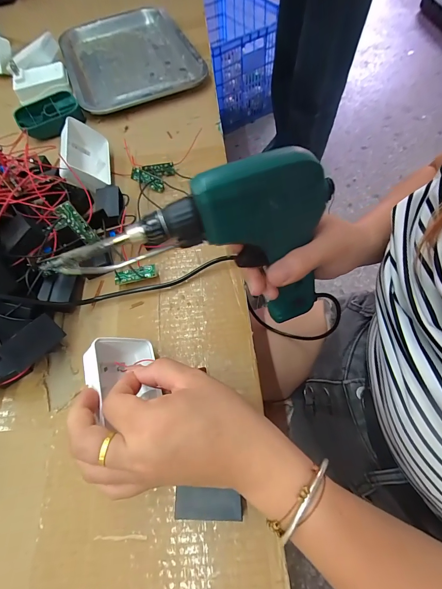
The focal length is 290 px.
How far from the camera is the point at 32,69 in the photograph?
0.487m

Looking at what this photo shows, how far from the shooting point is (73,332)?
0.954 feet

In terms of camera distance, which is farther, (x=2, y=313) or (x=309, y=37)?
(x=309, y=37)

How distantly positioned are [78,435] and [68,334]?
0.149 m

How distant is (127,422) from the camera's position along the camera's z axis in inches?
6.65

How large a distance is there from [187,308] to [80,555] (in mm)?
209

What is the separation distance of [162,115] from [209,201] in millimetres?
352

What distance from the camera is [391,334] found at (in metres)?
0.247

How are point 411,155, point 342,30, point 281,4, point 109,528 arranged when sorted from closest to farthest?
point 109,528, point 342,30, point 281,4, point 411,155

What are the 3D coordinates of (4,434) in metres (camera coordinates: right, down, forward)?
(-0.191, 0.123, 0.247)

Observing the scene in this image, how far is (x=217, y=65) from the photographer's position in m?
1.520

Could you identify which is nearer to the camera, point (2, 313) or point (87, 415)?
point (87, 415)

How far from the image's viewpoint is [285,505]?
0.169 m

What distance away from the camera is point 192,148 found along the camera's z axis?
0.402 meters

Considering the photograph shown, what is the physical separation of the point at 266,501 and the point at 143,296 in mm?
210

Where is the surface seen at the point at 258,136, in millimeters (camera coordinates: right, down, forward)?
(212, -918, 1717)

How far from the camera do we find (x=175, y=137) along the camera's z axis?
429 millimetres

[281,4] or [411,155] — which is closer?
[281,4]

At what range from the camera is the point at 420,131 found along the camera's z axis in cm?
166.3

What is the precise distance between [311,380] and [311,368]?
2.4cm

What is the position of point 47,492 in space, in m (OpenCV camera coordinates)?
(-0.140, 0.159, 0.225)

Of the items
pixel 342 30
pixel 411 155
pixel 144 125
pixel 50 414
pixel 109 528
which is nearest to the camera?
pixel 109 528

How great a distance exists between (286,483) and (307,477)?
0.51 inches
